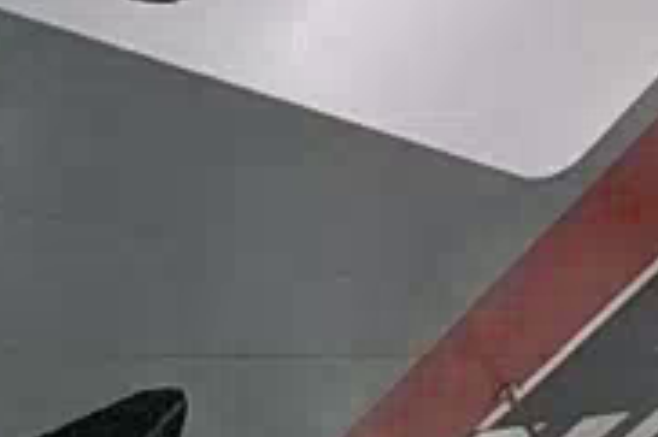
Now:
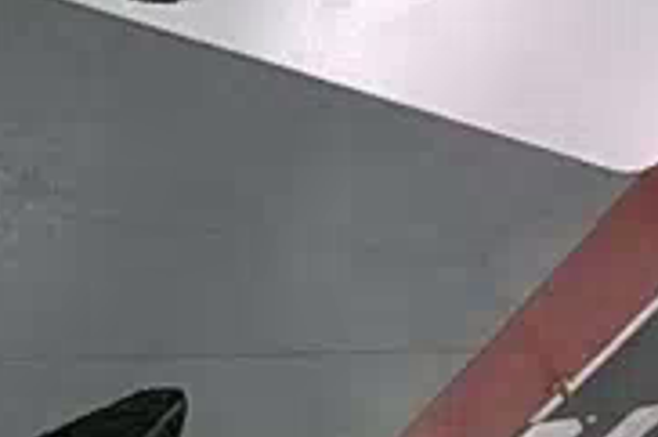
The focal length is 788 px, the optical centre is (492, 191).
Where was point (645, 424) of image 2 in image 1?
[593, 434]
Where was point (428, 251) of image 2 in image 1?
[370, 255]
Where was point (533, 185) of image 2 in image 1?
[478, 192]
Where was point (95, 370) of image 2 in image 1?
[16, 369]
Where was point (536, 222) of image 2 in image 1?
[482, 229]
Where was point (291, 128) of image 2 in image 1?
[225, 126]
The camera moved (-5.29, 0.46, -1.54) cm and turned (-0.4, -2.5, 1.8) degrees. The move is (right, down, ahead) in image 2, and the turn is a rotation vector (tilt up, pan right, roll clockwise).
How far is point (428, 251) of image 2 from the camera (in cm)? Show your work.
In image 1: (370, 255)
Lens distortion: small
Without the rotation = (370, 255) rotated by (0.4, 2.5, -1.8) degrees = (407, 252)
Disparity in x = 407 - 428 = -21 px
Pixels from centre = 407 - 492 = -85 px
Depth = (focal length * move right - pixels from centre * move ahead) / disparity = (788 * (-5.29) - (-85) * (-1.54)) / (-21) = (-4168.52 - 130.9) / (-21) = -4299.42 / (-21) = 204.7 cm
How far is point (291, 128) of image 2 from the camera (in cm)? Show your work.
In image 1: (225, 126)
Lens distortion: small
Without the rotation = (225, 126) rotated by (0.4, 2.5, -1.8) degrees = (261, 129)
Disparity in x = 261 - 291 = -30 px
Pixels from centre = 261 - 492 = -231 px
Depth = (focal length * move right - pixels from centre * move ahead) / disparity = (788 * (-5.29) - (-231) * (-1.54)) / (-30) = (-4168.52 - 355.74) / (-30) = -4524.26 / (-30) = 150.8 cm
